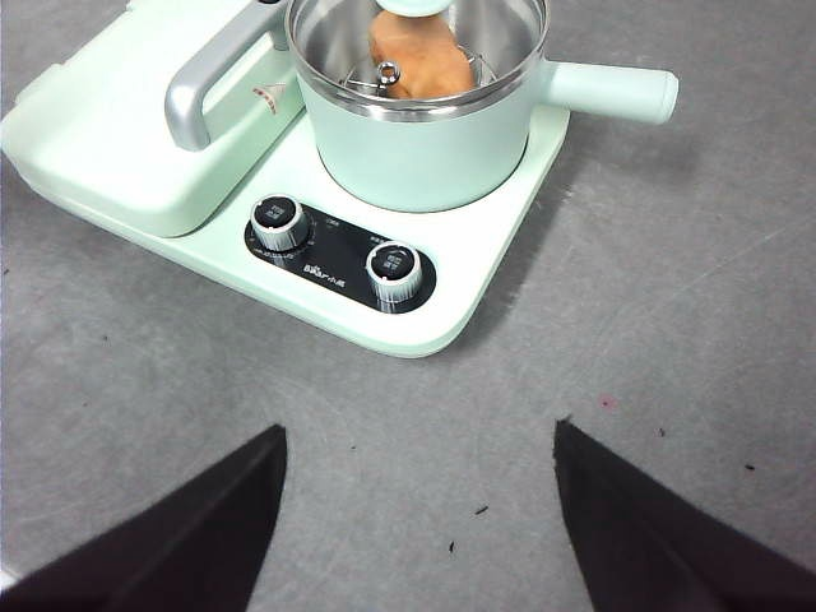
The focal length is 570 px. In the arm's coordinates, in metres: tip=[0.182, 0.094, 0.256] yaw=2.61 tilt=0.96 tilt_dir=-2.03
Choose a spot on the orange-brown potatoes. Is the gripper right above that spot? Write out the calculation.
Orange-brown potatoes: at (421, 58)
Where the gripper would land: (457, 595)
Offset right in the picture: about -0.007 m
Offset up in the picture: about 0.271 m
Picture right, in the arm's axes = (cos(yaw), sin(yaw)) = (cos(2.61), sin(2.61)) = (-0.862, 0.507)
Picture up, in the arm's axes = (-sin(yaw), cos(yaw)) = (-0.507, -0.862)
Move = offset right * picture right + offset up * picture up = -0.007 * (-0.862, 0.507) + 0.271 * (-0.507, -0.862) = (-0.131, -0.237) m
Target = tip + move = (0.182, 0.094) + (-0.131, -0.237) = (0.051, -0.143) m
Length of the move = sqrt((-0.131)^2 + (-0.237)^2) = 0.271 m
Lined up (within 0.02 m)? 0.271 >= 0.02, so no
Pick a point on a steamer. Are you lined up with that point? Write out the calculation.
Steamer: at (421, 153)
Where the gripper would land: (457, 595)
Offset right in the picture: about -0.010 m
Offset up in the picture: about 0.218 m
Picture right, in the arm's axes = (cos(yaw), sin(yaw)) = (cos(2.61), sin(2.61)) = (-0.862, 0.507)
Picture up, in the arm's axes = (-sin(yaw), cos(yaw)) = (-0.507, -0.862)
Move = offset right * picture right + offset up * picture up = -0.010 * (-0.862, 0.507) + 0.218 * (-0.507, -0.862) = (-0.102, -0.193) m
Target = tip + move = (0.182, 0.094) + (-0.102, -0.193) = (0.080, -0.099) m
Length of the move = sqrt((-0.102)^2 + (-0.193)^2) = 0.218 m
Lined up (within 0.02 m)? 0.218 >= 0.02, so no
